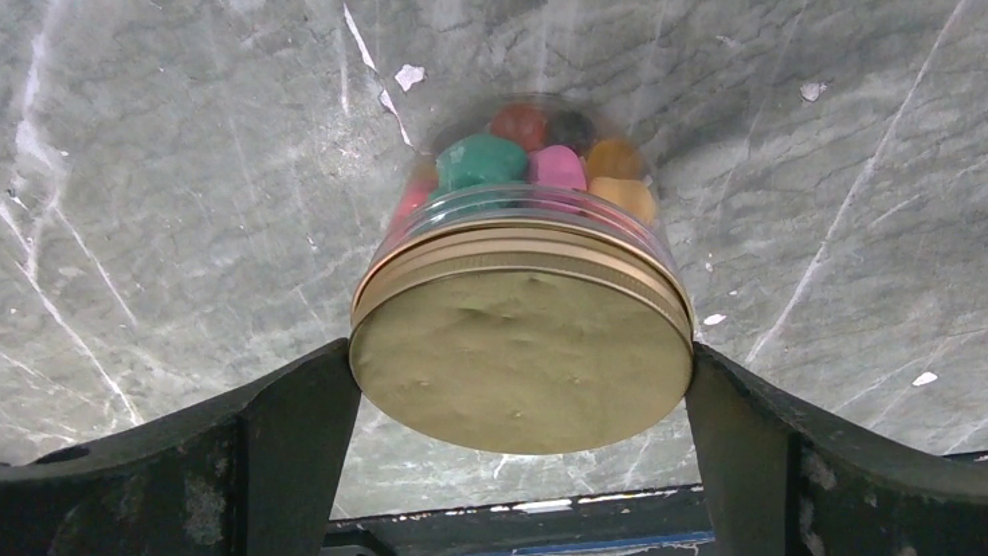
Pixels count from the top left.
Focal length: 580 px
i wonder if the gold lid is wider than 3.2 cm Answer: Yes
